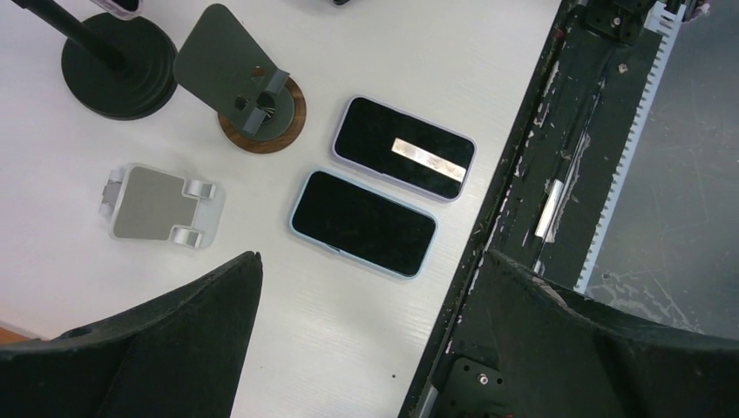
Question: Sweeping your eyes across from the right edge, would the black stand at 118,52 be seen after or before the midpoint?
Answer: After

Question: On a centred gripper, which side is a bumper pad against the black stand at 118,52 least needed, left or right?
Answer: Right

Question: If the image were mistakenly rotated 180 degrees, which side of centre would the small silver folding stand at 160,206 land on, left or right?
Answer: Right

